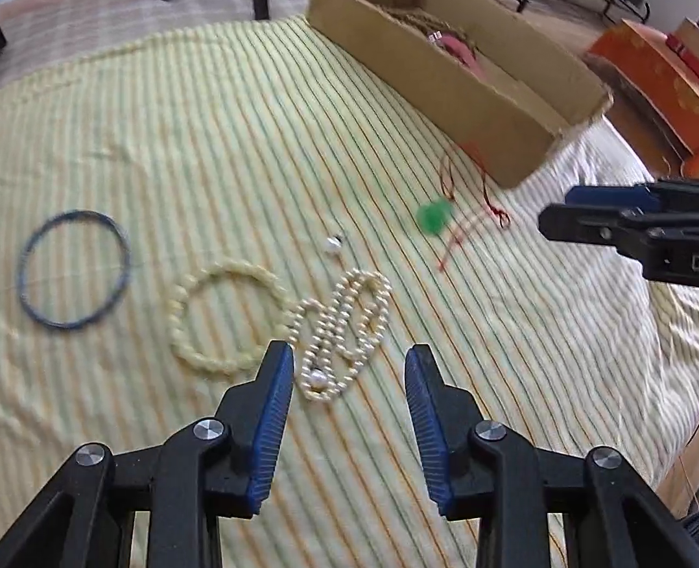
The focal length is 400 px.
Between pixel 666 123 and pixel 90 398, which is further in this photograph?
pixel 666 123

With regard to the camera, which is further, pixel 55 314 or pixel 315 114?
pixel 315 114

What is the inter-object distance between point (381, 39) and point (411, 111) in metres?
0.06

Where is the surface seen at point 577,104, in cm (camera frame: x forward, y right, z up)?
(31.8, 22.6, 17.2)

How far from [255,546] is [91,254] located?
164 mm

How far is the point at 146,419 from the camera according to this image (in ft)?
0.51

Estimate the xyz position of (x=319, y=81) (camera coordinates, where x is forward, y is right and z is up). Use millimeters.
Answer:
(283, -23, 157)

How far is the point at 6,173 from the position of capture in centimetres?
18.2

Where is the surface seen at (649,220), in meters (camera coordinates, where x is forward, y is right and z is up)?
(0.129, 0.124, 0.024)

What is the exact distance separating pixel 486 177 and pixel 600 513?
25.7 centimetres

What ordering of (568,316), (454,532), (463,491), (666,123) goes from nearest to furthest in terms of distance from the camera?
1. (463,491)
2. (454,532)
3. (568,316)
4. (666,123)

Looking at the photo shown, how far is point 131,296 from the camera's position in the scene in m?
0.18

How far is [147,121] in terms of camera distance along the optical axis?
8.93 inches

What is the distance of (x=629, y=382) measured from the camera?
0.22 m

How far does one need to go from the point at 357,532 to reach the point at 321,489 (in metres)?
0.03

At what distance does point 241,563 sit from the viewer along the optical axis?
13.6 centimetres

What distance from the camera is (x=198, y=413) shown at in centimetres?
16.2

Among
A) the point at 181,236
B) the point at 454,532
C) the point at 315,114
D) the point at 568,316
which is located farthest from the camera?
the point at 315,114

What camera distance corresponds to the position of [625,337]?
23.9 cm

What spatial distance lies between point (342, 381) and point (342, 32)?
0.921ft

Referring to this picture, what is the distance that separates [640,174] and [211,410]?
0.47 meters

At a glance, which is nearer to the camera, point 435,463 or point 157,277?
point 435,463

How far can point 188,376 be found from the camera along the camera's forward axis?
0.17 m
